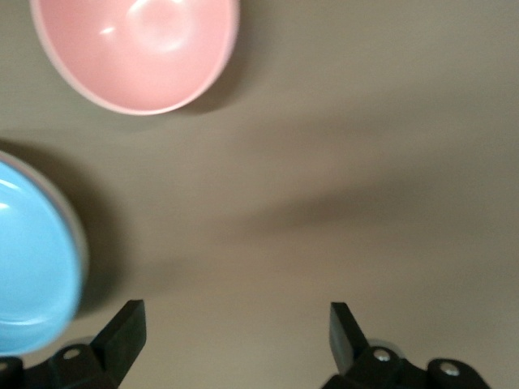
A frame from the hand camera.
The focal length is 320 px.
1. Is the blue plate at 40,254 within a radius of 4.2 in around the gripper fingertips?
no
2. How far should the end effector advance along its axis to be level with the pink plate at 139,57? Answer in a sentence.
Depth-wise, along the approach, the pink plate at 139,57 lies in front of the fingers by 4.4 in.
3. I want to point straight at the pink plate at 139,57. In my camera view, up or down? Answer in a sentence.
In the wrist camera image, pointing straight at the pink plate at 139,57 requires the gripper to move up.
